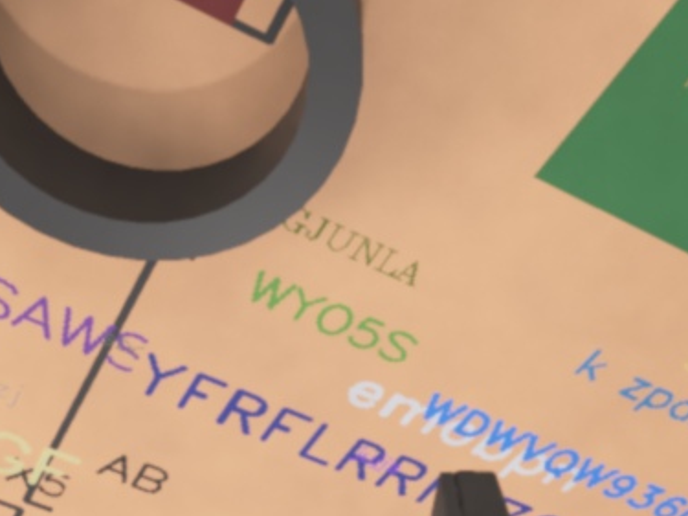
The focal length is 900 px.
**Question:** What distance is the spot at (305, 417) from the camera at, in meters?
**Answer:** Estimated at 0.280 m.

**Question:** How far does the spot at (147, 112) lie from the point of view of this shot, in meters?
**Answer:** Close to 0.217 m.

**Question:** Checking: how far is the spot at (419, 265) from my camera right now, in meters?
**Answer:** About 0.244 m from the camera.

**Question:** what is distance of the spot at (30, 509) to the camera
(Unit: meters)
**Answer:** Approximately 0.310 m.

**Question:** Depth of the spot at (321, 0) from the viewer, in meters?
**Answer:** That's 0.176 m.

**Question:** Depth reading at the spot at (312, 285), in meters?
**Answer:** It's roughly 0.248 m from the lens.

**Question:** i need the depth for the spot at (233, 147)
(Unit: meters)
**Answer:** The depth is 0.222 m.

